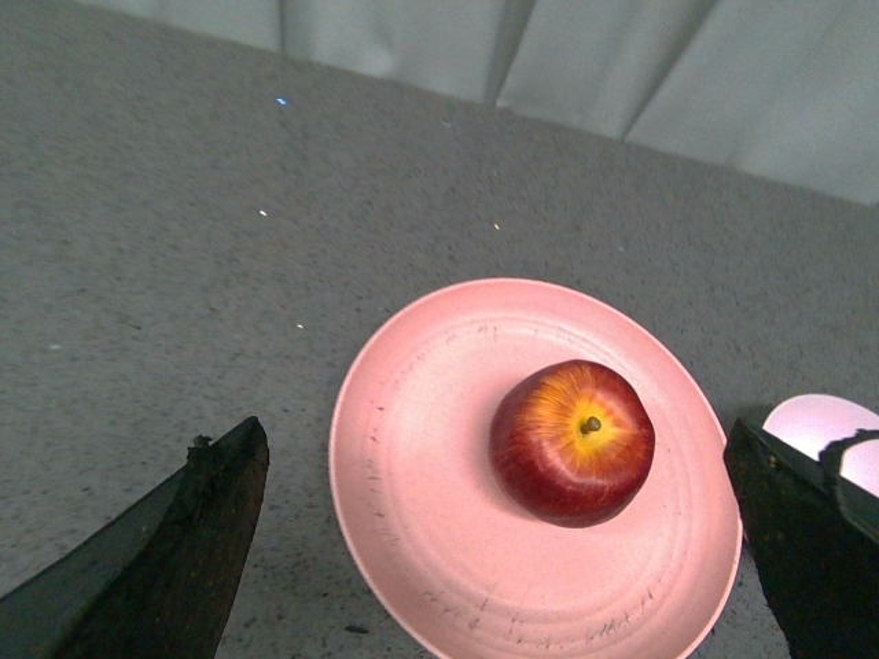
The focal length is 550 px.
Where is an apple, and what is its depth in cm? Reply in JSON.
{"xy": [573, 440], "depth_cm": 24.7}
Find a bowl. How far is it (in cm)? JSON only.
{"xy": [820, 419], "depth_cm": 33.4}
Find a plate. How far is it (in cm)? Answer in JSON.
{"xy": [414, 455], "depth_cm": 30.1}
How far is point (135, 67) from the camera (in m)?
0.45
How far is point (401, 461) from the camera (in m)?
0.30
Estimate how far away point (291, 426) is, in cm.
30.4
